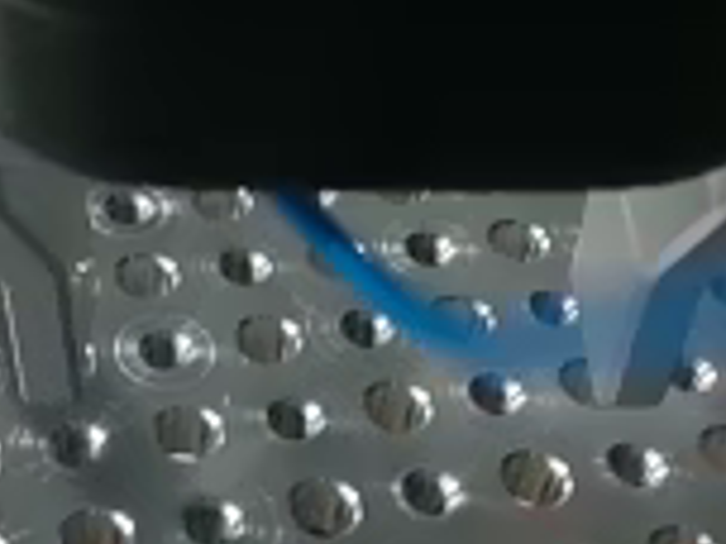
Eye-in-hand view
How far does the camera sit from the spot at [288, 303]? No need to be exact.
=> 20 cm
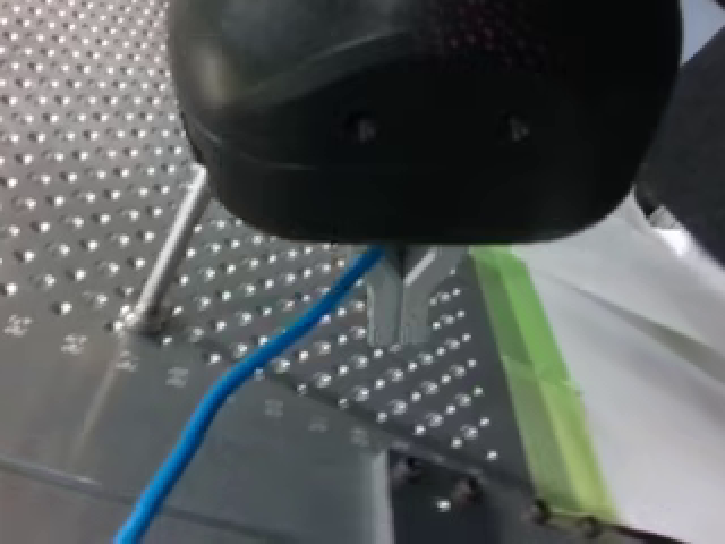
How far does the camera sit from the spot at [21, 130]? No need to be exact.
=> 32 cm
